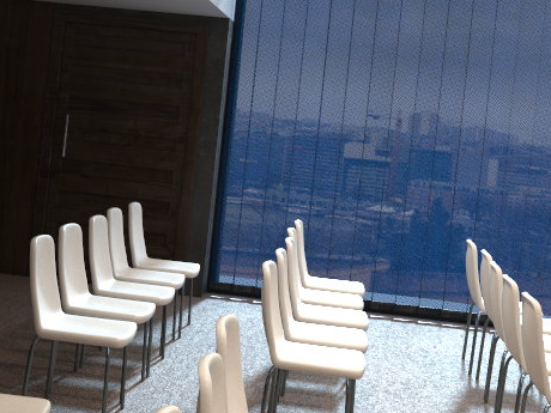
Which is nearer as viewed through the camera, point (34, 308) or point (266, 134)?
point (34, 308)

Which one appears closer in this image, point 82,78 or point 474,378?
point 474,378

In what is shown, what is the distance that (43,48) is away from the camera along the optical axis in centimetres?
920

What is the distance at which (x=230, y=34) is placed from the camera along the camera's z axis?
9248 millimetres

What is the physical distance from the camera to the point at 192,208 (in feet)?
30.3

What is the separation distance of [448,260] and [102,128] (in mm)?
3249

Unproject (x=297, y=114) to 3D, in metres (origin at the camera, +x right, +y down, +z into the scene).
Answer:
(0.19, -0.82, 9.30)

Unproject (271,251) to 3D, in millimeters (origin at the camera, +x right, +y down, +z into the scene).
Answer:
(-42, 395, 9422)

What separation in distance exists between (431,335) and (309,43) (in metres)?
2.71

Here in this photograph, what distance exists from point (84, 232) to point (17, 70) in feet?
5.17

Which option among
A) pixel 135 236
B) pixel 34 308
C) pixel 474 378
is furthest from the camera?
pixel 135 236

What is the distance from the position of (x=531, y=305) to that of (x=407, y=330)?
373 cm

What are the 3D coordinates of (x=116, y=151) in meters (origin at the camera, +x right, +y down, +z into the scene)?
(-1.41, -0.49, 9.26)

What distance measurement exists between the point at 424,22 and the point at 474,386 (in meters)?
3.44

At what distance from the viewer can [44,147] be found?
9268 millimetres

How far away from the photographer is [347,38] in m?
9.24

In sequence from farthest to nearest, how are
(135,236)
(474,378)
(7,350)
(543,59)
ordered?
(543,59) > (135,236) > (474,378) > (7,350)

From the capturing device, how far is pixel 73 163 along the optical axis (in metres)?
9.31

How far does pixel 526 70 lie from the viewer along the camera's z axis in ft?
30.0

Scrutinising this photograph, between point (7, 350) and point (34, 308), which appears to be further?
point (7, 350)

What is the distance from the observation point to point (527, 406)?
22.1ft

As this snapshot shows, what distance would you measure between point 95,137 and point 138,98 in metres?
0.52

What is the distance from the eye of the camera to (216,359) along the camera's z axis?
3.21 metres
